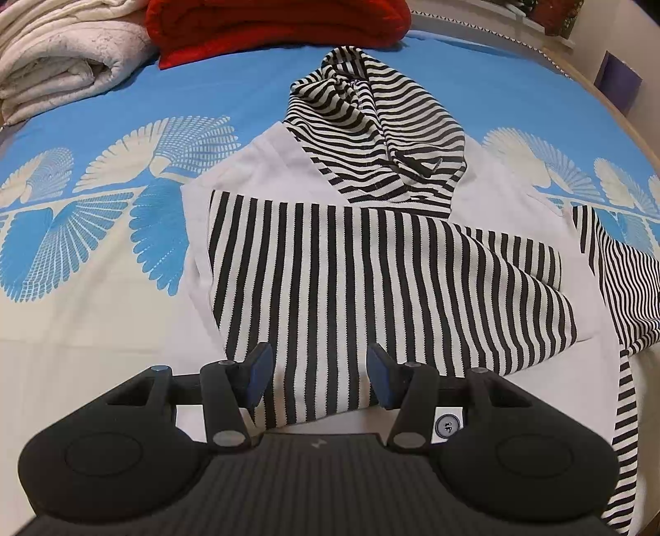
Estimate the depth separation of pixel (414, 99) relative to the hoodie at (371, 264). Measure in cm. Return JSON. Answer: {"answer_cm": 10.5}
